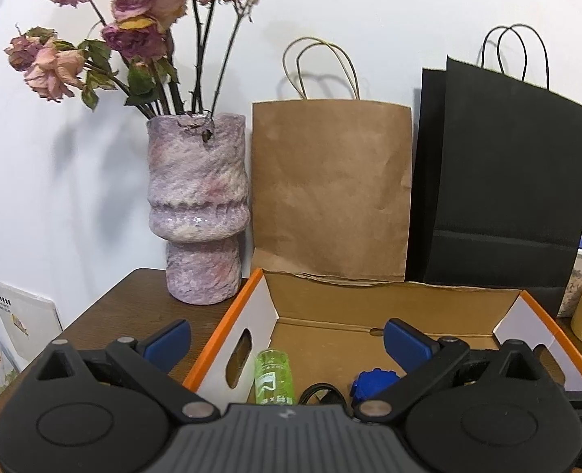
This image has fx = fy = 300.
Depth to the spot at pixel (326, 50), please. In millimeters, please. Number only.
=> 366
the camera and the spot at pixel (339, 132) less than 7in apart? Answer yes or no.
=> no
